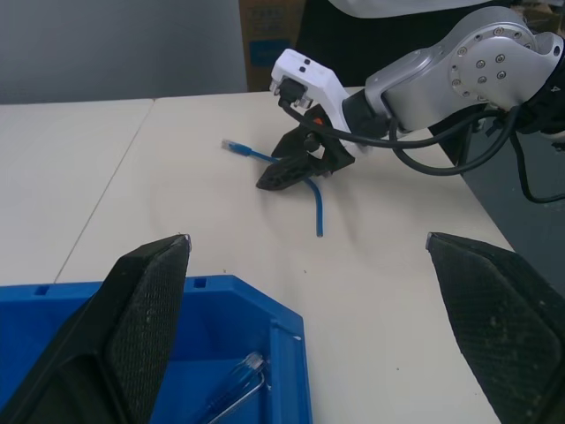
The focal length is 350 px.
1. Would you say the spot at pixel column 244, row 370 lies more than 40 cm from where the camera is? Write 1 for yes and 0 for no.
0
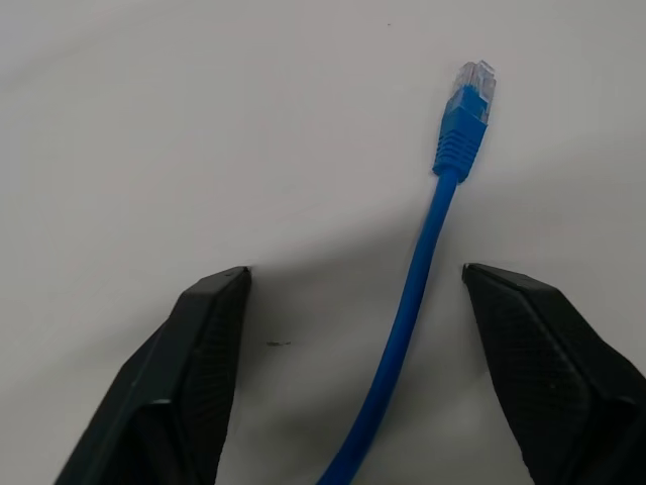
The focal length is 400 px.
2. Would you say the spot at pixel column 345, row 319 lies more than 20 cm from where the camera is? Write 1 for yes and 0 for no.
0
